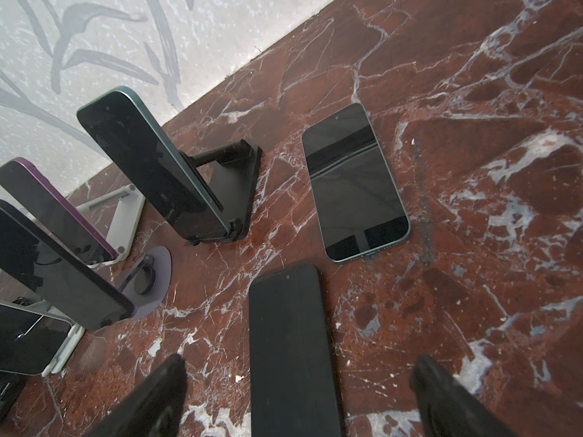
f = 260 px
- If tape were laid horizontally from the left edge of the picture, which would it reach using less tape, the dark slab-shaped phone @ (296,414) or the purple-edged phone @ (18,176)?
- the purple-edged phone
- If I drag the dark slab-shaped phone @ (296,414) straight away from the purple-edged phone @ (18,176), which way does it move in the image, left or right?
- right
